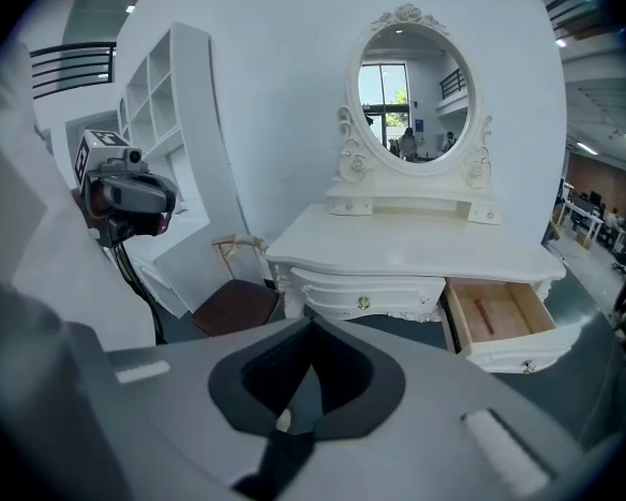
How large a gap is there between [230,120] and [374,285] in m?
1.062

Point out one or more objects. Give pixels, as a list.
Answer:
- oval mirror (413, 96)
- drawer (507, 318)

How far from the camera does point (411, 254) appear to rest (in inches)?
15.55

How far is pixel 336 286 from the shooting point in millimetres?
417

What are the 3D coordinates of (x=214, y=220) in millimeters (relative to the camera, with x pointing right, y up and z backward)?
(-579, 173, -864)

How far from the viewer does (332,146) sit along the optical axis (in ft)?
2.086

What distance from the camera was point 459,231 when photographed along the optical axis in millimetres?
434

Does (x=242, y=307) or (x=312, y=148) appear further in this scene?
(x=242, y=307)

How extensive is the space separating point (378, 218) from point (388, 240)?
150 millimetres

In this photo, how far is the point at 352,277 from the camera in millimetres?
408

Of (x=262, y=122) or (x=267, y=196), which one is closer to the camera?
(x=262, y=122)

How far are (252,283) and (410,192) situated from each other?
3.051 feet

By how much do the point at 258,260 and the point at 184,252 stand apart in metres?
0.583

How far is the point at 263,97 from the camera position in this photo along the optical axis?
58.6 cm

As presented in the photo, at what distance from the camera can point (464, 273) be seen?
12.06 inches

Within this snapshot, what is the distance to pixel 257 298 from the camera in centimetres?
84.5

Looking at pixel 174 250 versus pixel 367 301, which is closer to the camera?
pixel 367 301

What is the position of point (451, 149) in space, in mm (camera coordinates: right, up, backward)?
(556, 398, -458)
